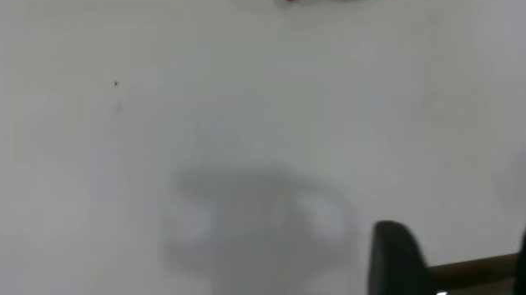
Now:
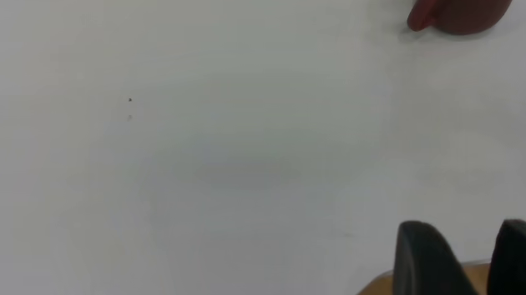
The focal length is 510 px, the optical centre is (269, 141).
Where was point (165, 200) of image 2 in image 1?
[171, 205]
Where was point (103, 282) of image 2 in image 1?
[119, 294]
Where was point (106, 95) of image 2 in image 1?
[87, 80]
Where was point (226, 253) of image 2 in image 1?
[240, 261]
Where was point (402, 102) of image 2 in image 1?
[428, 76]
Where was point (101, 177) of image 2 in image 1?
[98, 181]
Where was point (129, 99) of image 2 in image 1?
[115, 85]
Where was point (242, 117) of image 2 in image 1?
[246, 104]
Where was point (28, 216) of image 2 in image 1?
[29, 228]
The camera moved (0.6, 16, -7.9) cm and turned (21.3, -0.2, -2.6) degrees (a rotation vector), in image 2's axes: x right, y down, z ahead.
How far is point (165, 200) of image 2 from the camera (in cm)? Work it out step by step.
Match in image 1: (171, 205)
Lens distortion: small
Without the rotation = (171, 205) rotated by (-21.3, 0.2, 2.6) degrees = (153, 412)
Disparity in y = 412 - 200 = 212 px
Pixels from centre = 412 - 141 = 271 px
Depth = (focal length * move down - pixels from centre * move ahead) / disparity = (510 * 16 - 271 * (-7.9)) / 212 = (8160 - (-2140.9)) / 212 = 10300.9 / 212 = 48.6 cm
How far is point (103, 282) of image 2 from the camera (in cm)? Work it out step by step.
Match in image 1: (119, 294)
Lens distortion: small
Without the rotation = (119, 294) rotated by (-21.3, 0.2, 2.6) degrees = (76, 530)
Disparity in y = 530 - 282 = 248 px
Pixels from centre = 530 - 141 = 389 px
Depth = (focal length * move down - pixels from centre * move ahead) / disparity = (510 * 16 - 389 * (-7.9)) / 248 = (8160 - (-3073.1)) / 248 = 11233.1 / 248 = 45.3 cm
